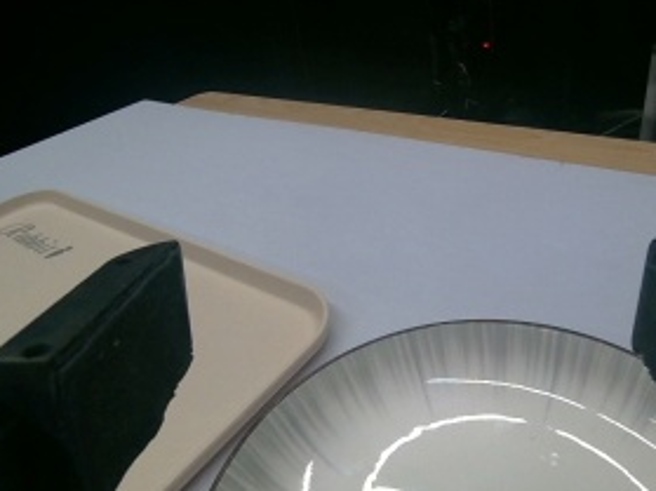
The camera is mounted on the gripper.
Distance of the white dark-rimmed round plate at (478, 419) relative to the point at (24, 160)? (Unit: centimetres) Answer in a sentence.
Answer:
The distance separating the point at (24, 160) and the white dark-rimmed round plate at (478, 419) is roughly 59.3 cm.
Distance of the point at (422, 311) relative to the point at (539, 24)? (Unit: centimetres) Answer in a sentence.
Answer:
The distance separating the point at (539, 24) and the point at (422, 311) is roughly 177.4 cm.
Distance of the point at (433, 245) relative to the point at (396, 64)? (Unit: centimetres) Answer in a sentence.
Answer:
The distance separating the point at (396, 64) and the point at (433, 245) is roughly 143.2 cm.
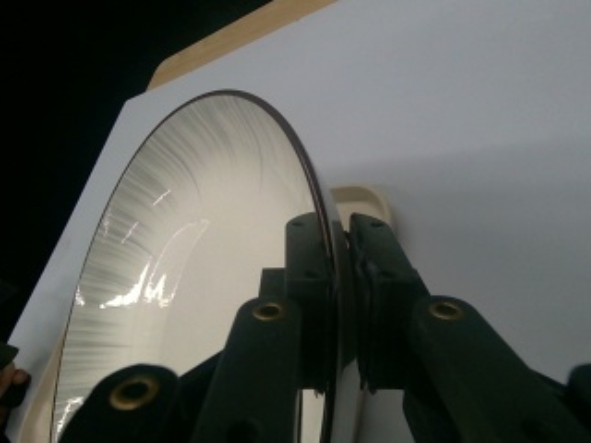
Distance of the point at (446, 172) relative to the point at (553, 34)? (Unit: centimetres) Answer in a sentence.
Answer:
The distance separating the point at (553, 34) and the point at (446, 172) is roughly 9.9 cm.
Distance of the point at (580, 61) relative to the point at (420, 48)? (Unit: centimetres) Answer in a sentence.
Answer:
The distance separating the point at (420, 48) and the point at (580, 61) is roughly 11.0 cm.
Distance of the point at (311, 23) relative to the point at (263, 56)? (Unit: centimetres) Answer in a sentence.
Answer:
The distance separating the point at (263, 56) and the point at (311, 23) is roughly 6.5 cm.
